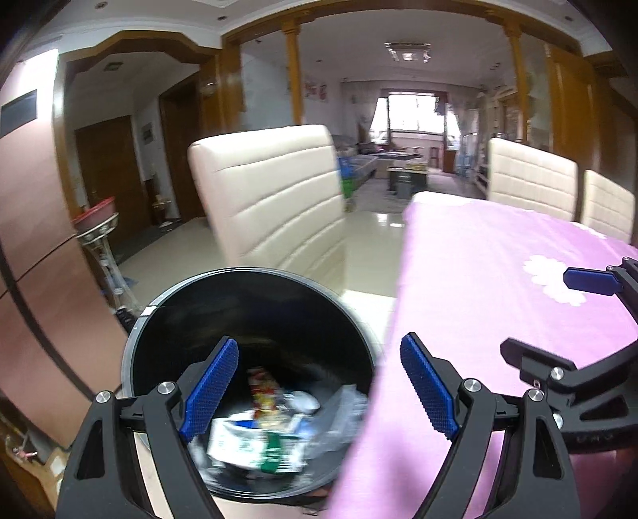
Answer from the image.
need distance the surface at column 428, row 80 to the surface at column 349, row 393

5.73 m

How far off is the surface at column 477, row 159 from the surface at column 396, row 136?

1.88 m

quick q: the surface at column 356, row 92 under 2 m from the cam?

No

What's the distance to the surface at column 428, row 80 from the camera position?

3.56 m

